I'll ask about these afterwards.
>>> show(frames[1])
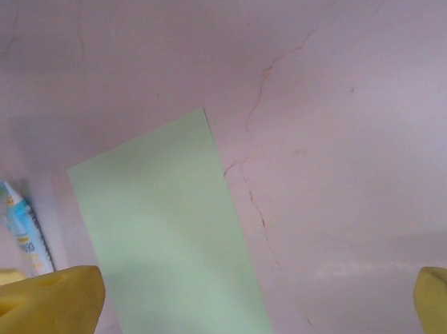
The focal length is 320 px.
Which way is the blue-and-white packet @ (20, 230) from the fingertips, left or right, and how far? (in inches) left 10.9
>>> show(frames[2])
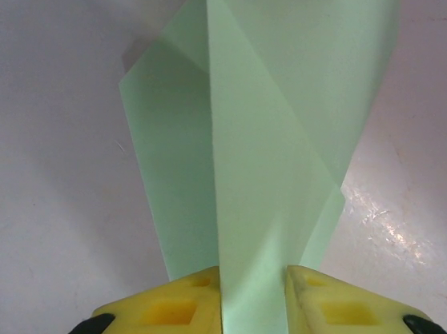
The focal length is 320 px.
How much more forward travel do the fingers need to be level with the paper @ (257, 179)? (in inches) 1.5
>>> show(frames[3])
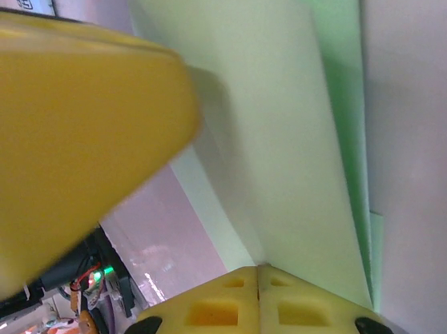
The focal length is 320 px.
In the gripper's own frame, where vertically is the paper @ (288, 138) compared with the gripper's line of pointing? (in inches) up 1.9
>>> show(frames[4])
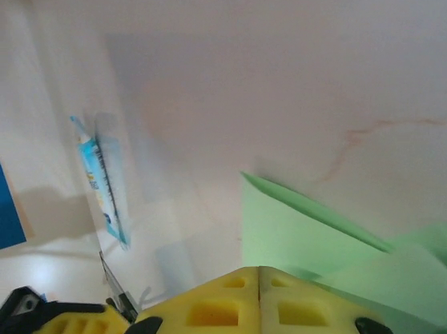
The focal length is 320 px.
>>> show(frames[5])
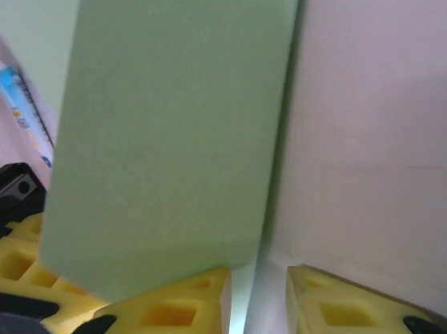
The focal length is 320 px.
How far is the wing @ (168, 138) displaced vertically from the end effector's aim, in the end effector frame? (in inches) up 1.8
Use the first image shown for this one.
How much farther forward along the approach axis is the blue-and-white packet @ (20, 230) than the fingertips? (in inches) 8.7
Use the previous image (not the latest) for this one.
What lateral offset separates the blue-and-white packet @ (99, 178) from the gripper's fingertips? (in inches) left 7.5
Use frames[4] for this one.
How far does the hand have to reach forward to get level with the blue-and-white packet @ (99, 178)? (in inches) 10.3
